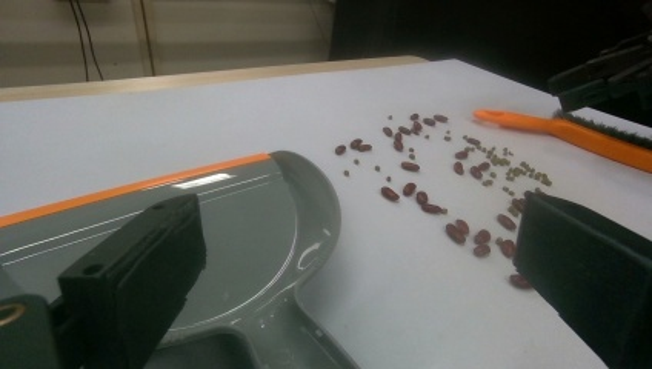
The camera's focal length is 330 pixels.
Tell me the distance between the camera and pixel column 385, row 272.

about 199 mm

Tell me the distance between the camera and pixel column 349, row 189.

about 263 mm

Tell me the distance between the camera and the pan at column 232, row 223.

about 211 mm

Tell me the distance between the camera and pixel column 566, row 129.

about 401 mm

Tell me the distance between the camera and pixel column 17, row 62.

about 1066 mm

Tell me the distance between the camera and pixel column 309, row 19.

about 1585 mm

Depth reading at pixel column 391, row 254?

about 212 mm

